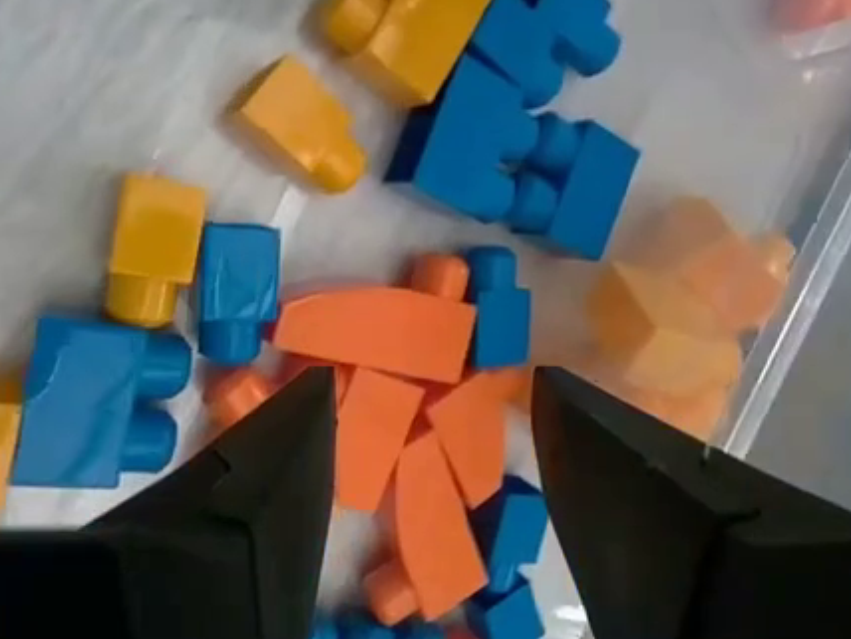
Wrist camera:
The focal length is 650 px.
Q1. In the wrist camera image, which vertical direction is the yellow block at (162, 204) from the blue block at (104, 367)? Reply with down or up.
Options: down | up
A1. up

Q2. Getting the orange block at (396, 331) to the blue block at (104, 367) means moving it which way on screen, right or left?
Options: right | left
A2. left

Q3. Tell me: right or left, which direction moves the gripper away from the yellow block at (162, 204)?
Options: left | right
A3. right

Q4. To be placed on the orange block at (396, 331), does the yellow block at (162, 204) have to go down or up in the frame?
Options: up | down
A4. down

